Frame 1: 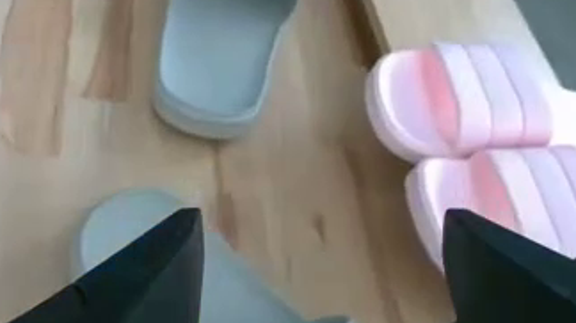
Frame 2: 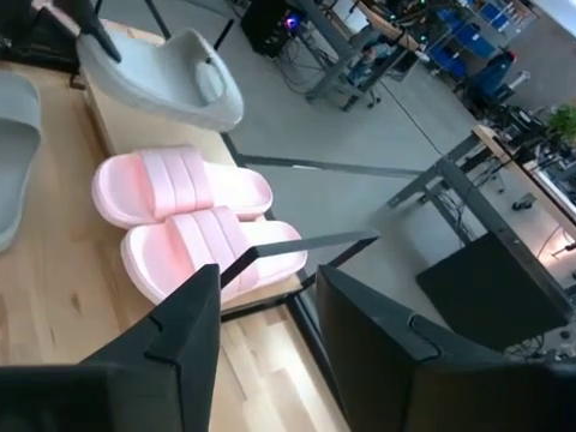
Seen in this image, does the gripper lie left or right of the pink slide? Right
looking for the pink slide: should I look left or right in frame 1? Right
